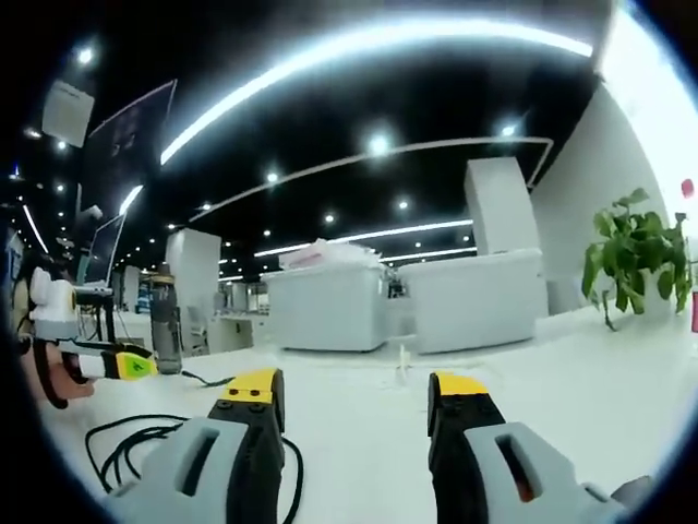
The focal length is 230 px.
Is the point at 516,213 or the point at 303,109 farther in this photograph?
the point at 516,213

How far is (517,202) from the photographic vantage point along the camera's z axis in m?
2.444

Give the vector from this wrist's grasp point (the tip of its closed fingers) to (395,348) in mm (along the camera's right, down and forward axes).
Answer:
(99, 220, 574)

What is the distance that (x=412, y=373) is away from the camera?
42.3cm

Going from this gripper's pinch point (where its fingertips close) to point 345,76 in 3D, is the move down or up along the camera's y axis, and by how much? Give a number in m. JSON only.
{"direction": "up", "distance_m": 1.957}

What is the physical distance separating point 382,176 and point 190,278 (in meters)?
4.446

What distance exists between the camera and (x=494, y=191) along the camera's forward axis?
256.2 cm

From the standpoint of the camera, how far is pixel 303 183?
12.103ft

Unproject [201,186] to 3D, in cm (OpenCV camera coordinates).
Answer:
(-275.7, -133.2, 310.9)

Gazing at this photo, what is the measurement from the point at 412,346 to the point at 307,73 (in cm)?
249.9

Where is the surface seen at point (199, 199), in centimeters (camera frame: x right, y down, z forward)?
(-306.2, -121.1, 344.3)

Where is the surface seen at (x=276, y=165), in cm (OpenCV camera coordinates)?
(-126.1, -146.0, 305.0)

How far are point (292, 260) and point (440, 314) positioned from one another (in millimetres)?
568

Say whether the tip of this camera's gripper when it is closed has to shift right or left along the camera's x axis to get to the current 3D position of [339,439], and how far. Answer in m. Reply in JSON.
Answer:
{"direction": "left", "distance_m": 0.035}

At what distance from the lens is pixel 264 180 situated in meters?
3.322

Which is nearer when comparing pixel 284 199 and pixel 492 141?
pixel 492 141

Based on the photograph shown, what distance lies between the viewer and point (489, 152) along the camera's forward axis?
286.1cm

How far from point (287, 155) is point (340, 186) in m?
1.184

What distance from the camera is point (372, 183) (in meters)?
3.813

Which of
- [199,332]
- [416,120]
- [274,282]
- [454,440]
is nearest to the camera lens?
[454,440]

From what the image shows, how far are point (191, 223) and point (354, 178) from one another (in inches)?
152.61

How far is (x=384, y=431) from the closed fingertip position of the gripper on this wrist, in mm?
162

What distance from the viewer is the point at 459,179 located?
3.608 metres

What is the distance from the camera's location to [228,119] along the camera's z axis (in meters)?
2.031

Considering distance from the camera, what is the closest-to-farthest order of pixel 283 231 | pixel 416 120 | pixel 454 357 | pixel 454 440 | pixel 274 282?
1. pixel 454 440
2. pixel 454 357
3. pixel 274 282
4. pixel 416 120
5. pixel 283 231

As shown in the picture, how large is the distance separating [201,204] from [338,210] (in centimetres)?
285.9
